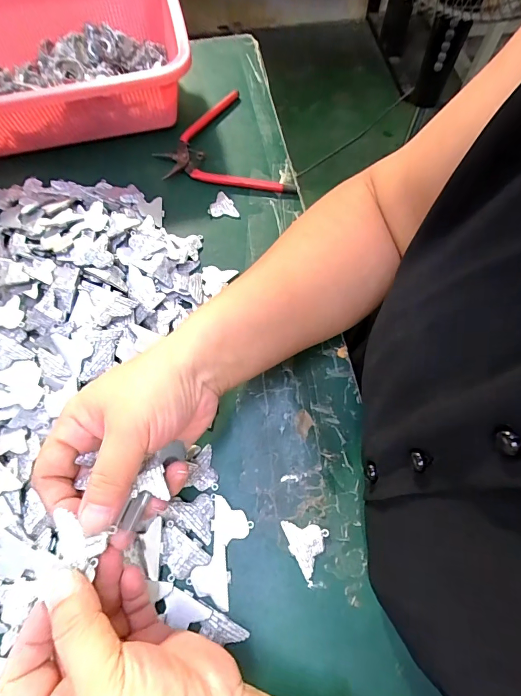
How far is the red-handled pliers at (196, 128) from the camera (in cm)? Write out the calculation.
Edges: (232, 90), (282, 193)
Actual size across the line of sight: about 11.9 cm
Size in pixels = sqrt((282 - 232)^2 + (193 - 90)^2) = 114 px
Focal length: about 390 px
Distance = focal length * actual size / size in pixels = 390 * 11.9 / 114 = 40.7 cm
